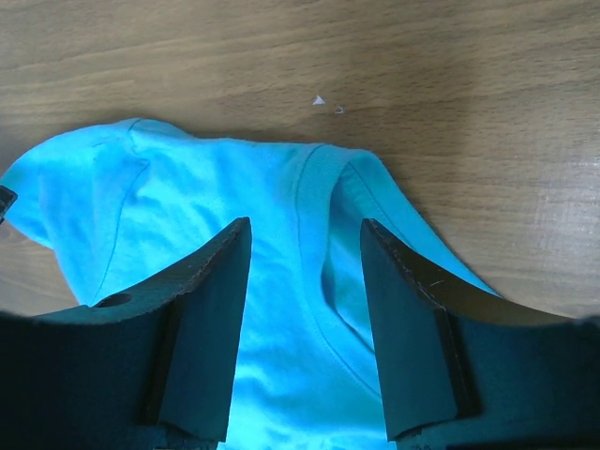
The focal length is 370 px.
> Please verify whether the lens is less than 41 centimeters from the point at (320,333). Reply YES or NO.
YES
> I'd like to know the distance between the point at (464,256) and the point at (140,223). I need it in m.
The distance is about 0.180 meters.
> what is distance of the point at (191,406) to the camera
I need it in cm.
The depth is 8.4 centimeters.
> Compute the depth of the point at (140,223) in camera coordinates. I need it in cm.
The point at (140,223) sits about 22.0 centimeters away.
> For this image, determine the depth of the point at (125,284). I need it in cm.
About 23.1 centimeters from the camera.
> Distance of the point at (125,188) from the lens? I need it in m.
0.219 meters, roughly.
